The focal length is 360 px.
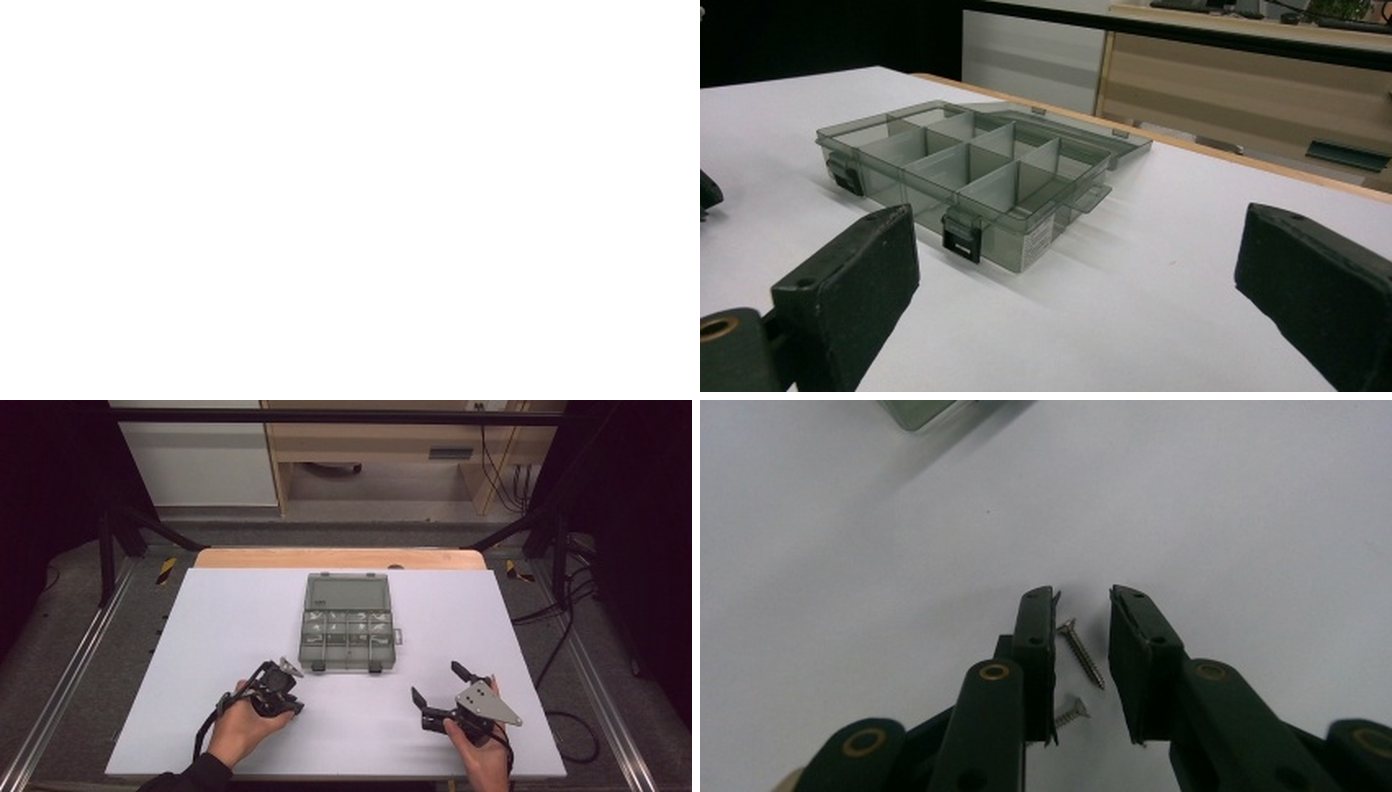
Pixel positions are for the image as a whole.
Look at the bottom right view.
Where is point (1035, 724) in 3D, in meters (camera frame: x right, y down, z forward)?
(-0.002, 0.028, 0.076)

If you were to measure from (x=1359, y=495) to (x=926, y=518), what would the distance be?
0.153 meters

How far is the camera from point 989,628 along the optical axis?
0.113 metres

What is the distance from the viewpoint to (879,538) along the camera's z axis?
114mm

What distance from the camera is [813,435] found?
0.117m

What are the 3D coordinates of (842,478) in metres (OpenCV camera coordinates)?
(-0.067, -0.039, 0.116)

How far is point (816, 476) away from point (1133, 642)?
0.371 feet

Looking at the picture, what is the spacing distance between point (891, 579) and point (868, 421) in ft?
0.180

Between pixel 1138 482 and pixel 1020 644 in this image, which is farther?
pixel 1138 482

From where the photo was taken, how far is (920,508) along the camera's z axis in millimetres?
116

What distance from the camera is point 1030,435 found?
0.400 feet

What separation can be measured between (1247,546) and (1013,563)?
0.264ft

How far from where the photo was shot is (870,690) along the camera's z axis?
0.108m

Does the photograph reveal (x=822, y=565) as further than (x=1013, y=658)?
Yes

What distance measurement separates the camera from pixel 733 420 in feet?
0.381

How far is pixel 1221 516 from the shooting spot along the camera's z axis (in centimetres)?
12.2
